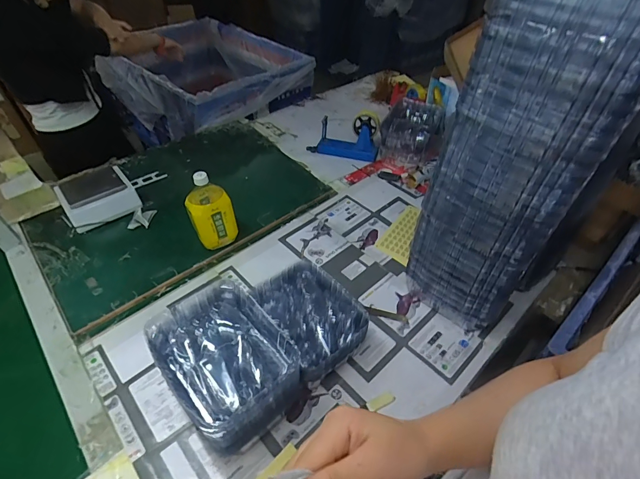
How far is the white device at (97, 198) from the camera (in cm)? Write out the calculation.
Edges: (63, 209), (131, 183)
Actual size ≈ 19.9 cm
Size in pixels = sqrt((131 - 63)^2 + (209 - 183)^2) = 73 px
Focal length ≈ 350 px
Depth = focal length * actual size / size in pixels = 350 * 19.9 / 73 = 95.4 cm
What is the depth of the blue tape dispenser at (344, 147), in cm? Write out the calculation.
Edges: (306, 147), (375, 159)
Actual size ≈ 23.6 cm
Size in pixels = sqrt((375 - 306)^2 + (159 - 147)^2) = 70 px
Depth = focal length * actual size / size in pixels = 350 * 23.6 / 70 = 118.0 cm
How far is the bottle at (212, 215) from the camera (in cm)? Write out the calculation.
Edges: (194, 172), (225, 246)
Actual size ≈ 19.4 cm
Size in pixels = sqrt((225 - 194)^2 + (246 - 172)^2) = 80 px
Depth = focal length * actual size / size in pixels = 350 * 19.4 / 80 = 84.9 cm
